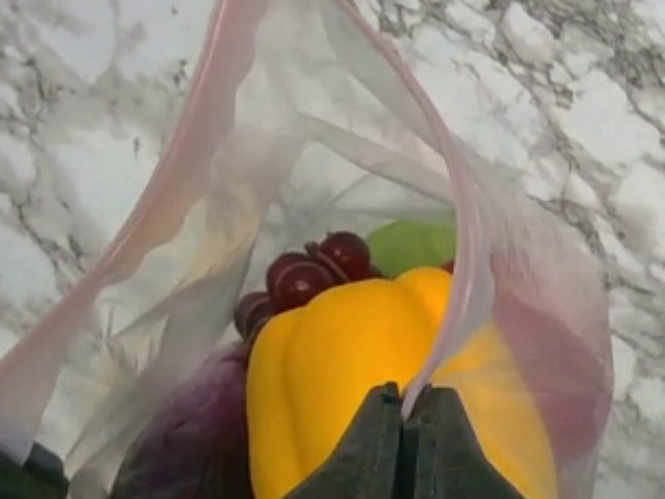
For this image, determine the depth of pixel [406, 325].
8.0 in
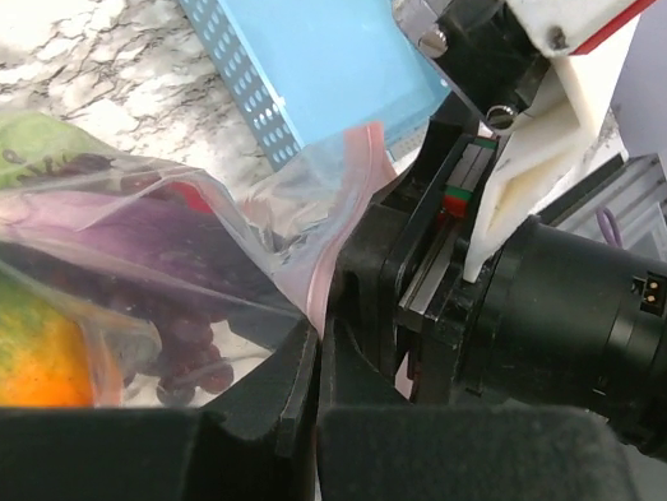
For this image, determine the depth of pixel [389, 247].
4.8 in
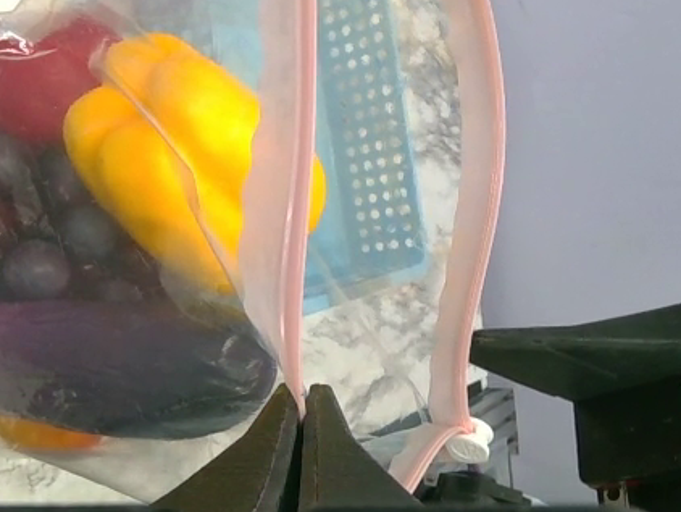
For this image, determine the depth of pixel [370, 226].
23.5 in
